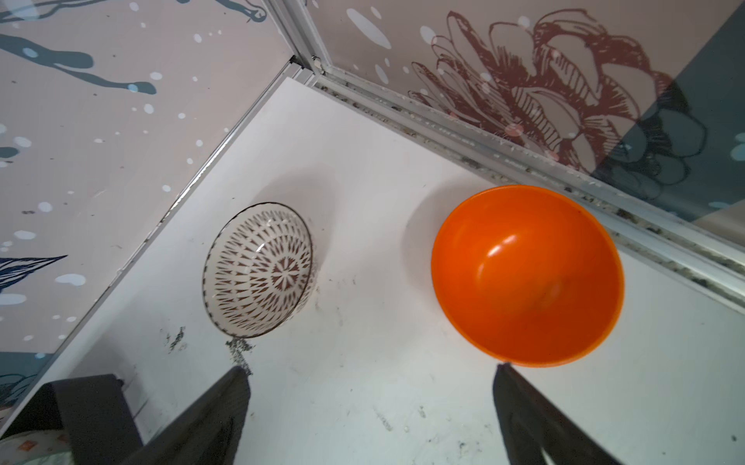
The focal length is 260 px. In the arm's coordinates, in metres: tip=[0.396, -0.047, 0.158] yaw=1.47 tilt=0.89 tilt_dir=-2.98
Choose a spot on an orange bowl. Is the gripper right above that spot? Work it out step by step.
Orange bowl: at (528, 278)
Spot straight below the gripper: (420, 355)
Error right in the picture: about 0.091 m
Error up in the picture: about 0.052 m
Picture right, in the arm's axes = (cos(yaw), sin(yaw)) = (cos(1.47), sin(1.47)) = (0.101, 0.995)
Picture up, in the arm's axes = (-sin(yaw), cos(yaw)) = (-0.995, 0.101)
Move = error right * picture right + error up * picture up = 0.091 * (0.101, 0.995) + 0.052 * (-0.995, 0.101) = (-0.043, 0.096) m
New position = tip + move = (0.396, -0.047) + (-0.043, 0.096) = (0.353, 0.049) m
Length of the move = sqrt((-0.043)^2 + 0.096^2) = 0.105 m
Lined up (within 0.02 m)? 0.105 >= 0.02, so no
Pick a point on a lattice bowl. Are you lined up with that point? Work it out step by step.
Lattice bowl: at (259, 274)
Spot straight below the gripper: (420, 355)
Error right in the picture: about -0.162 m
Error up in the picture: about 0.074 m
Picture right, in the arm's axes = (cos(yaw), sin(yaw)) = (cos(1.47), sin(1.47)) = (0.101, 0.995)
Picture up, in the arm's axes = (-sin(yaw), cos(yaw)) = (-0.995, 0.101)
Move = error right * picture right + error up * picture up = -0.162 * (0.101, 0.995) + 0.074 * (-0.995, 0.101) = (-0.090, -0.154) m
New position = tip + move = (0.396, -0.047) + (-0.090, -0.154) = (0.306, -0.201) m
Length of the move = sqrt((-0.090)^2 + (-0.154)^2) = 0.178 m
Lined up (within 0.02 m)? 0.178 >= 0.02, so no
